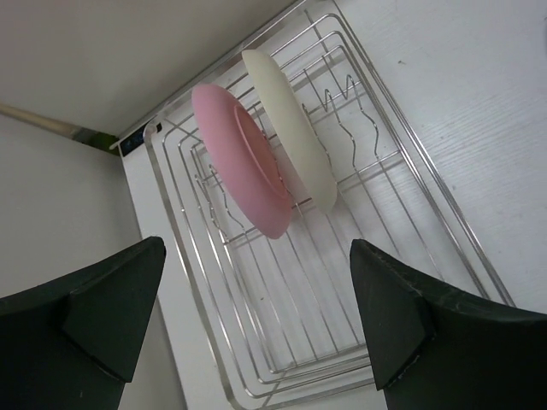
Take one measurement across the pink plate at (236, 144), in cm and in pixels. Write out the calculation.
Physical span: about 17.7 cm
Edges: (203, 85), (282, 232)
Span in pixels = sqrt((282 - 203)^2 + (232 - 85)^2) = 167 px
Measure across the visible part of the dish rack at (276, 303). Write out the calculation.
Physical span: about 39.9 cm
Edges: (188, 278), (421, 144)
Span in pixels = sqrt((421 - 188)^2 + (278 - 144)^2) = 269 px
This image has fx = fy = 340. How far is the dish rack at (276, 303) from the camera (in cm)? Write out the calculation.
Depth = focal length * physical span / span in pixels = 340 * 39.9 / 269 = 50.4 cm
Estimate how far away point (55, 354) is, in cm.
7.7
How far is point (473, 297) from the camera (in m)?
0.081
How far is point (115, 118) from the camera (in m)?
0.628
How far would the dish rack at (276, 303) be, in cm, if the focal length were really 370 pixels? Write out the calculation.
Depth = focal length * physical span / span in pixels = 370 * 39.9 / 269 = 54.9 cm
